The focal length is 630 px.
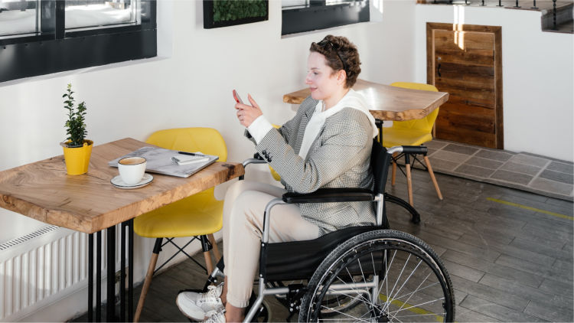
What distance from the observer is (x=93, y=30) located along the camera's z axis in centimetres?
279

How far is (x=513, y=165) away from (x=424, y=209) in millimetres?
1191

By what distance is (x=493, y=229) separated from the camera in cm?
364

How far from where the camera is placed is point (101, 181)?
215 centimetres

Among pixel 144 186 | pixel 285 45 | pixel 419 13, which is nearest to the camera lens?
pixel 144 186

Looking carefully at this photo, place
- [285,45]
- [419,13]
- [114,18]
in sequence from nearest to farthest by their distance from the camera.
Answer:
[114,18], [285,45], [419,13]

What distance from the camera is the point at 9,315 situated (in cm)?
240

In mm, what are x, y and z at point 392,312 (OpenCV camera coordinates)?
(454, 647, 2705)

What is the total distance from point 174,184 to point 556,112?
369 centimetres

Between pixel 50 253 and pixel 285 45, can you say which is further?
pixel 285 45

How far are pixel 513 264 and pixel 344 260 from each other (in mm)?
1504

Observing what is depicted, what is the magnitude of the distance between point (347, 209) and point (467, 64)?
3.37 meters

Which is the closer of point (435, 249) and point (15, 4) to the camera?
point (15, 4)

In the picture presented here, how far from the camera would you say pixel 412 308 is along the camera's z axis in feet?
9.21

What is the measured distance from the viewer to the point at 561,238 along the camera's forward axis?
3537 millimetres

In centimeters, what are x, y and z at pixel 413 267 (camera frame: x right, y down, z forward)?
(63, 53, 316)

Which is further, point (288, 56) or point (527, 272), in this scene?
point (288, 56)

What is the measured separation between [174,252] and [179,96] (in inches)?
31.2

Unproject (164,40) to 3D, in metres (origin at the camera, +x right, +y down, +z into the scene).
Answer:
(-0.59, -0.58, 3.02)

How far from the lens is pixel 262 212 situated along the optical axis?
2289 millimetres

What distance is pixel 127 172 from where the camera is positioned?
2.08 meters

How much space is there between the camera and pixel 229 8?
3221 mm

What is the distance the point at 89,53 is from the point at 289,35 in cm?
148
